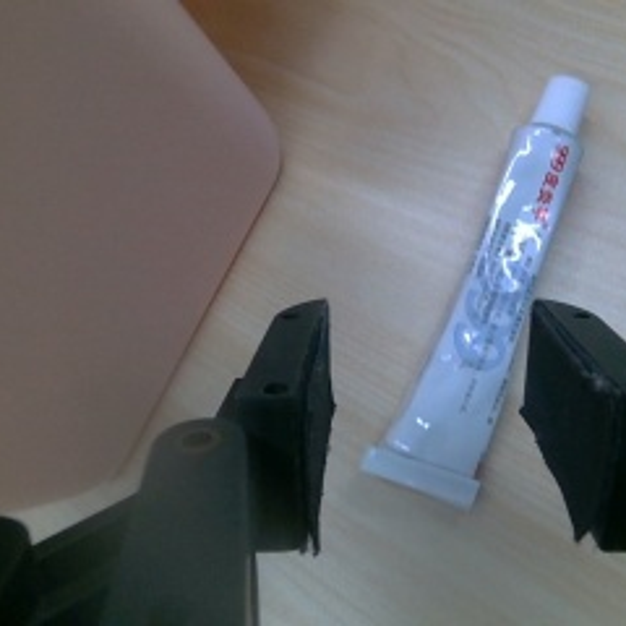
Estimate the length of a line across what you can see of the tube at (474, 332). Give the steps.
Real span ~ 12.8 cm
Opposite edges: (415, 490), (570, 80)
Span in the image = sqrt((570 - 415)**2 + (490 - 80)**2) = 438 px
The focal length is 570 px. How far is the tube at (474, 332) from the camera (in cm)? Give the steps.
Depth = focal length * real span / span in the image = 570 * 12.8 / 438 = 16.7 cm
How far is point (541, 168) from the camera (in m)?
0.161
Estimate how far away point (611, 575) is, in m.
0.160
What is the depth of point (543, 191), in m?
0.161
